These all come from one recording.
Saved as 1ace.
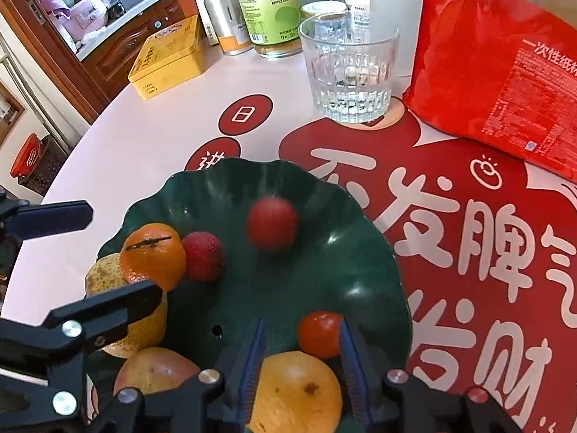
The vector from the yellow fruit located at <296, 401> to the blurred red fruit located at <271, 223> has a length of 100 mm.
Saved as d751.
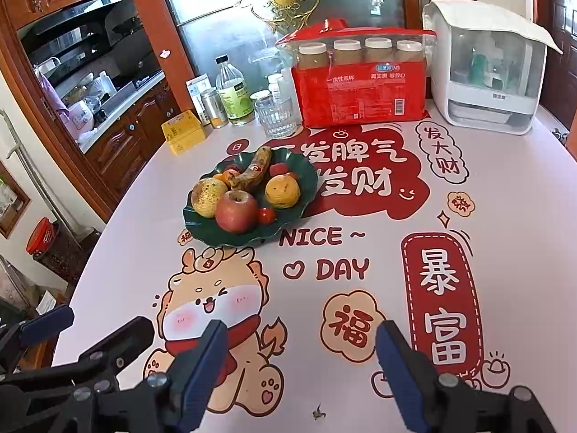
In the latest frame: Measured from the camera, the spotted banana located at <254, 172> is 459 mm away.
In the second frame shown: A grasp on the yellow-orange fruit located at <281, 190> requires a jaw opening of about 55 mm.
